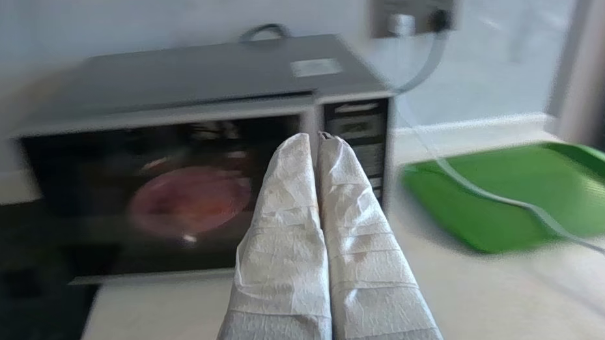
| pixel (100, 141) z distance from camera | 19 inches |
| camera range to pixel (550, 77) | 40 inches |
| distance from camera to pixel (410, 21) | 34 inches |
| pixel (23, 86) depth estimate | 32 inches |
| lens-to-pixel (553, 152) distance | 38 inches |
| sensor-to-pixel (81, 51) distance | 32 inches |
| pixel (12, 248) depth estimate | 28 inches |
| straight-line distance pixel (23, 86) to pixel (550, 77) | 46 inches |
